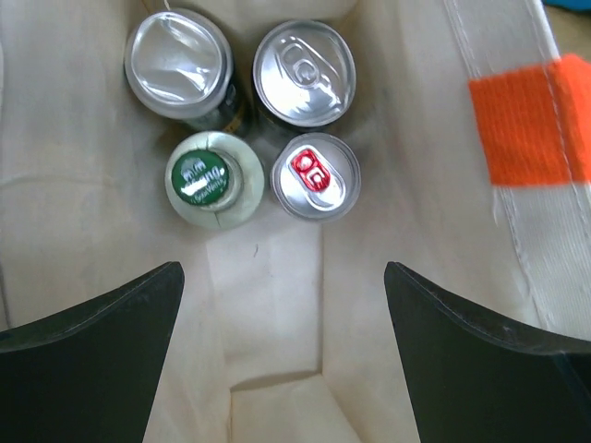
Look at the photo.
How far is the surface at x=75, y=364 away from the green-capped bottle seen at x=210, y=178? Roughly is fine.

10 centimeters

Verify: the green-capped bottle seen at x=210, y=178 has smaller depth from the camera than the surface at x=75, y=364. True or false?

false

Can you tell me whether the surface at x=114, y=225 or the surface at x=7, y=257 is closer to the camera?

the surface at x=7, y=257

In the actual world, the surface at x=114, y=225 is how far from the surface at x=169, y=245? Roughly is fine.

7 centimeters

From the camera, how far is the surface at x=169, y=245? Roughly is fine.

26 centimeters

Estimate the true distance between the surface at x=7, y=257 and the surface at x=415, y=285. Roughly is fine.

14 centimeters

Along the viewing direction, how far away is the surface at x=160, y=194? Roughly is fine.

25 centimeters

